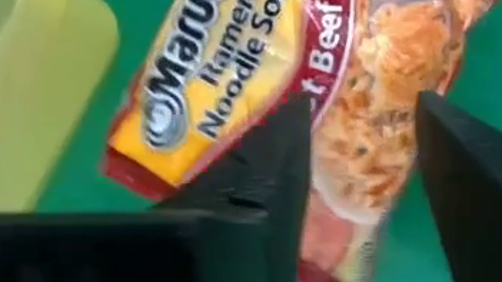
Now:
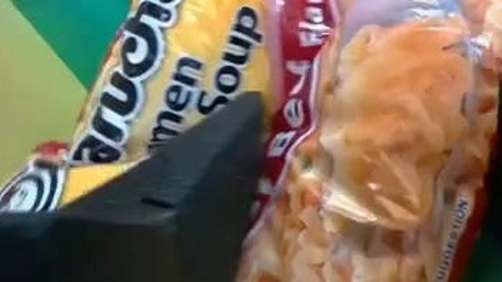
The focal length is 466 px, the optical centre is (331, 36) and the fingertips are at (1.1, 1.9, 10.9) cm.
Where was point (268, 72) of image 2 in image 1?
[302, 6]
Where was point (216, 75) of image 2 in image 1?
[265, 3]
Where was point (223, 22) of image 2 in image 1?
out of view
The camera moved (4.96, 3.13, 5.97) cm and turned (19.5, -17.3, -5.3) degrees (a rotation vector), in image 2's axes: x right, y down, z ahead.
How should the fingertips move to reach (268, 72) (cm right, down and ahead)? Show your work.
In image 1: (302, 6)
Lens distortion: small
With the camera's turn undone = (302, 6) rotated by (-19.5, 17.3, 5.3) degrees = (443, 175)
Shift in x = 443 - 268 = 175 px
Pixels from centre = 443 - 331 = 112 px
Depth = (focal length * move right - pixels from centre * move ahead) / shift = (466 * 4.96 - 112 * 5.97) / 175 = (2311.36 - 668.64) / 175 = 1642.72 / 175 = 9.4 cm
Right of the camera = (x - centre x) * depth / focal length = (268 - 331) * 9.4 / 466 = -1.3 cm
Down from the camera = (y - centre y) * depth / focal length = (72 - 36) * 9.4 / 466 = 0.7 cm
Offset = (right, down, depth) - fingertips = (-1.3, 0.7, 9.4) - (1.1, 1.9, 10.9) = (-2.4, -1.2, -1.5) cm
Is that point where the fingertips would close? maybe
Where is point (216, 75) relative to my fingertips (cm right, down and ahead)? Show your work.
In image 1: (265, 3)
Lens distortion: small
With the camera's turn undone = (265, 3) rotated by (-19.5, 17.3, 5.3) degrees = (404, 167)
Shift in x = 404 - 216 = 188 px
Pixels from centre = 404 - 331 = 73 px
Depth = (focal length * move right - pixels from centre * move ahead) / shift = (466 * 4.96 - 73 * 5.97) / 188 = (2311.36 - 435.81) / 188 = 1875.55 / 188 = 10.0 cm
Right of the camera = (x - centre x) * depth / focal length = (216 - 331) * 10.0 / 466 = -2.5 cm
Down from the camera = (y - centre y) * depth / focal length = (75 - 36) * 10.0 / 466 = 0.8 cm
Offset = (right, down, depth) - fingertips = (-2.5, 0.8, 10.0) - (1.1, 1.9, 10.9) = (-3.6, -1.1, -0.9) cm
Is that point where the fingertips would close? maybe
